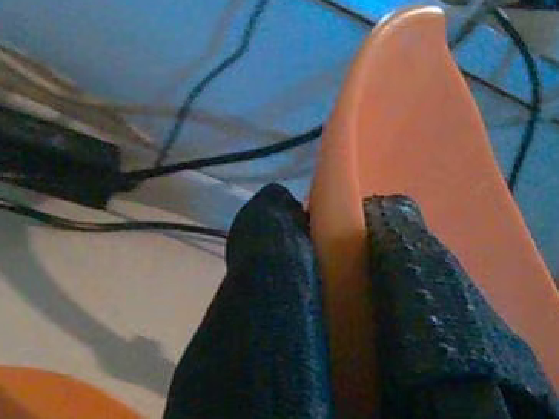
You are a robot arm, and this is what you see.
A string stretched from the spot at pixel x=466, y=20 to the spot at pixel x=248, y=278 would measure 41.6 cm.
The actual distance between the spot at pixel x=449, y=275 and the spot at pixel x=337, y=404 is close to 1.9 cm.
The photo places the spot at pixel x=337, y=404 at a depth of 6.9 cm.
Of the spot at pixel x=466, y=20 and the spot at pixel x=301, y=275, the one nearer the lens is the spot at pixel x=301, y=275.
The spot at pixel x=409, y=412 appears at a camera distance of 6.1 cm.
The real-world distance between the spot at pixel x=409, y=412 and the spot at pixel x=301, y=275 is approximately 1.8 cm.
